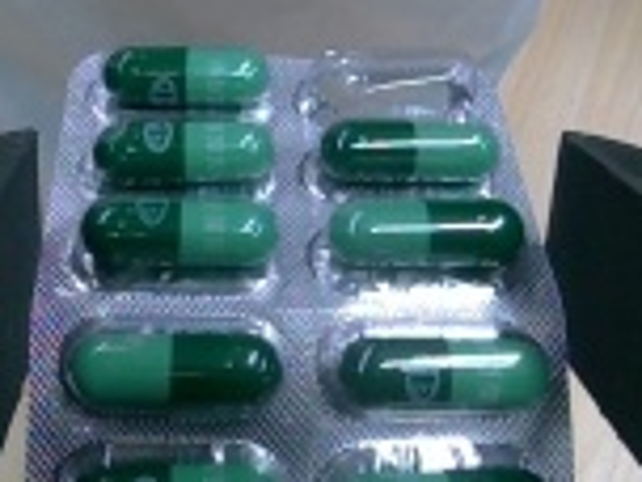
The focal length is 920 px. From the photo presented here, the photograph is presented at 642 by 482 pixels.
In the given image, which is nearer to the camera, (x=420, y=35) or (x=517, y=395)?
(x=517, y=395)

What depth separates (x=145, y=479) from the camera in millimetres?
82

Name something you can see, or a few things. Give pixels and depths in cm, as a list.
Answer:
- blister pack [293, 344]: 9.2 cm

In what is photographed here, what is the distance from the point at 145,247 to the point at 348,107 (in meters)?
0.031

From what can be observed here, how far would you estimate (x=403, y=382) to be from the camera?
0.089 metres

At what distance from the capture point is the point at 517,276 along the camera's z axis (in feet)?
0.328

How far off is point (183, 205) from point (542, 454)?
42 mm

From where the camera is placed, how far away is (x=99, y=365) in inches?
3.33

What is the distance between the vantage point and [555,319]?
3.92 inches

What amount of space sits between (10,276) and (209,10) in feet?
0.329

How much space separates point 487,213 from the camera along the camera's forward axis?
0.319 feet

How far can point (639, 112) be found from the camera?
0.401 meters

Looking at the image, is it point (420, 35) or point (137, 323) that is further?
point (420, 35)

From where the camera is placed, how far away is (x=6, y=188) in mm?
83

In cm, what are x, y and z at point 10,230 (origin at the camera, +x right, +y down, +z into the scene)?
(-2.9, -0.1, 8.4)

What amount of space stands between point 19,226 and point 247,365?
2.6cm

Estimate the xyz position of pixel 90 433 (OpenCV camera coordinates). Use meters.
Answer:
(-0.022, 0.018, 0.086)
